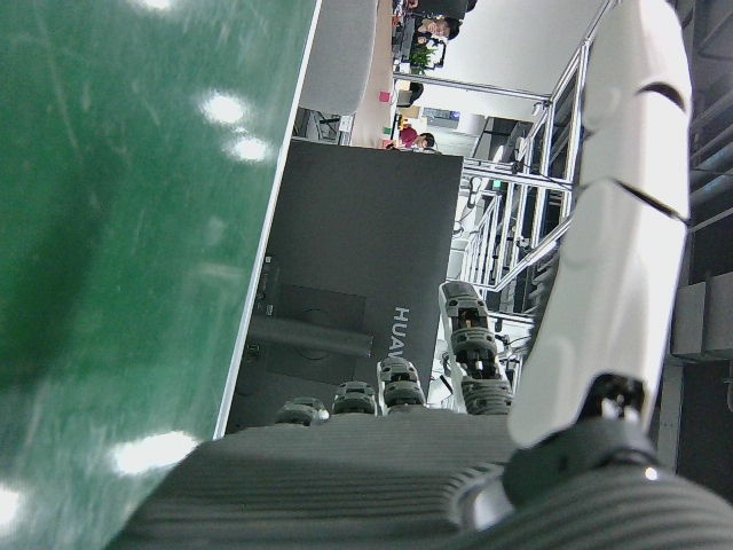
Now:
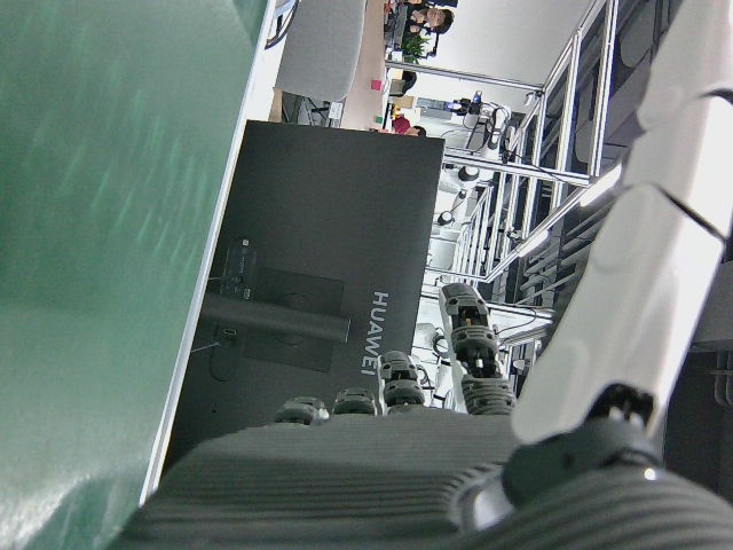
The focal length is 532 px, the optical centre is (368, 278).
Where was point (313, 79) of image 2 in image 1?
[324, 94]
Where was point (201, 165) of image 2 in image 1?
[251, 200]
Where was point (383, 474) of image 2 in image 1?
on the gripper
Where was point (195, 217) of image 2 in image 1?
[245, 248]
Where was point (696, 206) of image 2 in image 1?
moved
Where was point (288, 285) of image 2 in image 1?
[309, 301]
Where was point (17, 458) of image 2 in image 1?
[110, 485]
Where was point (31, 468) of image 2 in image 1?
[119, 493]
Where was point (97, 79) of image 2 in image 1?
[182, 136]
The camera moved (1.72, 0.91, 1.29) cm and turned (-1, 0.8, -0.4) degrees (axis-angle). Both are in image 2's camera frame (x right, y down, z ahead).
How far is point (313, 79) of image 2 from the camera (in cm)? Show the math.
In image 1: (324, 94)
Lens distortion: small
Without the rotation = (324, 94) rotated by (1, -0.8, 0.4) degrees = (318, 83)
Parallax in x = 318 - 313 = 5 px, too small to triangulate
Depth by eye ~ 168.5 cm
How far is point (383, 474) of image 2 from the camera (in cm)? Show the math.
In image 1: it moves with the camera, so can't triangulate
Depth by eye ~ 8.3 cm
